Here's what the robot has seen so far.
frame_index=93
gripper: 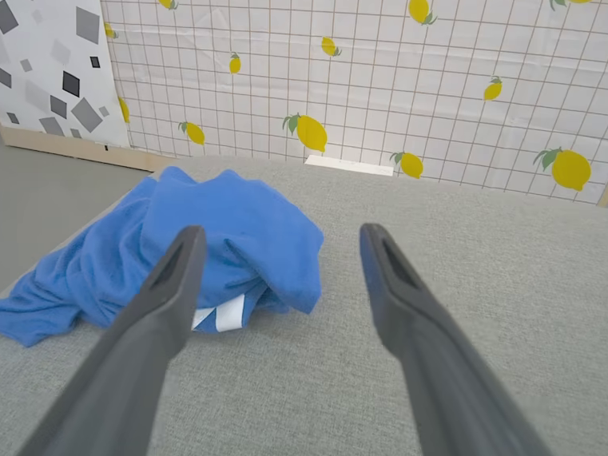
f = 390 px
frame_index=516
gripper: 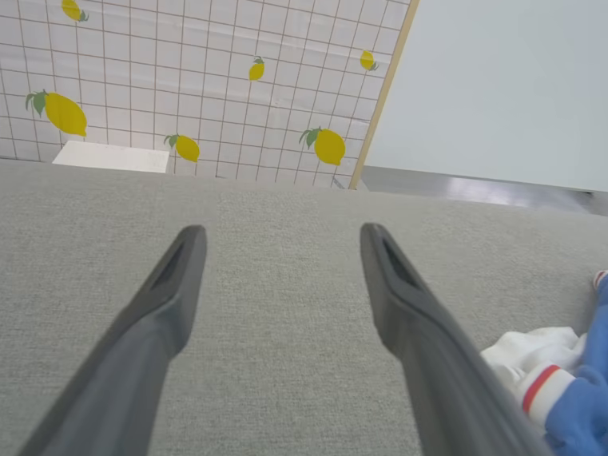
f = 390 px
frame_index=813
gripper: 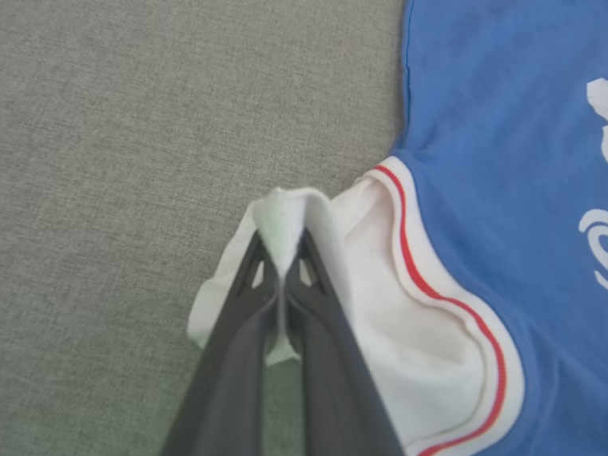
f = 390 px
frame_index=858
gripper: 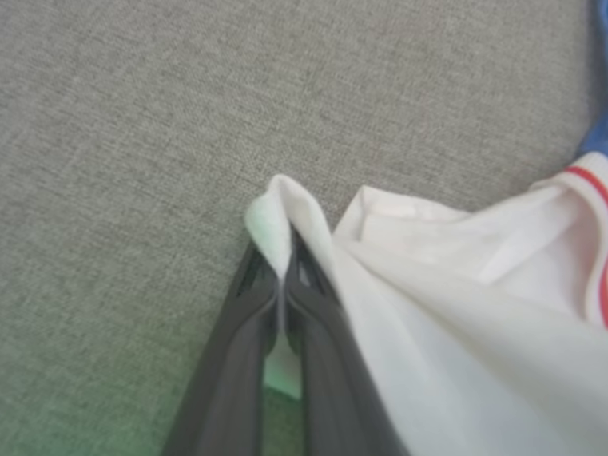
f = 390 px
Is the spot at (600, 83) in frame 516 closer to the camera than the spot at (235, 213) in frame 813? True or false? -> false
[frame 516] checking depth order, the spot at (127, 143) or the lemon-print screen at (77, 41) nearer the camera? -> the lemon-print screen at (77, 41)
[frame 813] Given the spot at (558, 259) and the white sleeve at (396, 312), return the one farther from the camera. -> the spot at (558, 259)
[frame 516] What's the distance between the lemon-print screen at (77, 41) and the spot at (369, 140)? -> 0.660 m
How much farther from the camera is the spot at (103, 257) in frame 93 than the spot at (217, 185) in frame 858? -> 0.153 m
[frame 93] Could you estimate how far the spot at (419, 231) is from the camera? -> 0.372 m
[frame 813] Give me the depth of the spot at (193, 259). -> 0.139 m
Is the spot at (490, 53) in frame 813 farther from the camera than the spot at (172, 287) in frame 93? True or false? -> true
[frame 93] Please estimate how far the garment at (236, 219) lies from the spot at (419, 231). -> 0.196 m
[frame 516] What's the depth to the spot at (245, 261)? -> 0.289 m
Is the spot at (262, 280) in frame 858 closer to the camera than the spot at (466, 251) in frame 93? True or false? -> true
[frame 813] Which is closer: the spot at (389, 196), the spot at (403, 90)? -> the spot at (389, 196)
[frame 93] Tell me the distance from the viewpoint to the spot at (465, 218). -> 0.399 m
